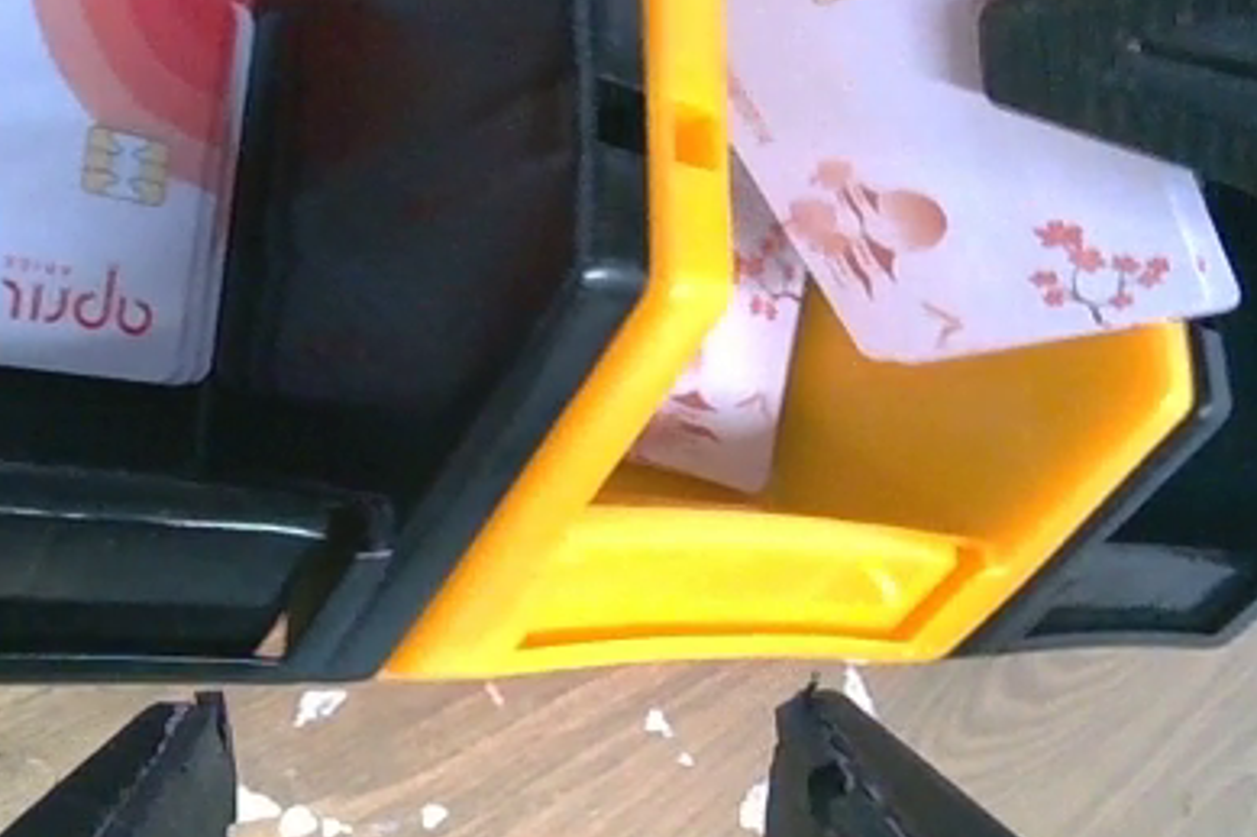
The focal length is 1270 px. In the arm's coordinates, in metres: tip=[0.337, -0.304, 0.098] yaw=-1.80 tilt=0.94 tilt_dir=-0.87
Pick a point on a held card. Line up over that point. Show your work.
Held card: at (916, 150)
Where the gripper would land: (71, 736)
Offset right in the image ≈ 0.091 m
Offset up in the image ≈ 0.079 m
Image right, in the arm's axes = (cos(yaw), sin(yaw)) = (cos(-1.80), sin(-1.80)) = (-0.227, -0.974)
Image up, in the arm's axes = (-sin(yaw), cos(yaw)) = (0.974, -0.227)
Move = offset right × image right + offset up × image up = 0.091 × (-0.227, -0.974) + 0.079 × (0.974, -0.227) = (0.056, -0.107) m
Goal = tip + move = (0.337, -0.304) + (0.056, -0.107) = (0.393, -0.411) m
Length of the move = √(0.056² + (-0.107)²) = 0.121 m
Lined up already (within 0.02 m)? 0.121 ≥ 0.02, so no
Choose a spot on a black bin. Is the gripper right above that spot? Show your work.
Black bin: at (431, 182)
Where the gripper would land: (71, 736)
Offset right in the image ≈ 0.014 m
Offset up in the image ≈ 0.060 m
Image right, in the arm's axes = (cos(yaw), sin(yaw)) = (cos(-1.80), sin(-1.80)) = (-0.227, -0.974)
Image up, in the arm's axes = (-sin(yaw), cos(yaw)) = (0.974, -0.227)
Move = offset right × image right + offset up × image up = 0.014 × (-0.227, -0.974) + 0.060 × (0.974, -0.227) = (0.055, -0.027) m
Goal = tip + move = (0.337, -0.304) + (0.055, -0.027) = (0.392, -0.331) m
Length of the move = √(0.055² + (-0.027)²) = 0.061 m
Lined up (within 0.02 m)? 0.061 ≥ 0.02, so no
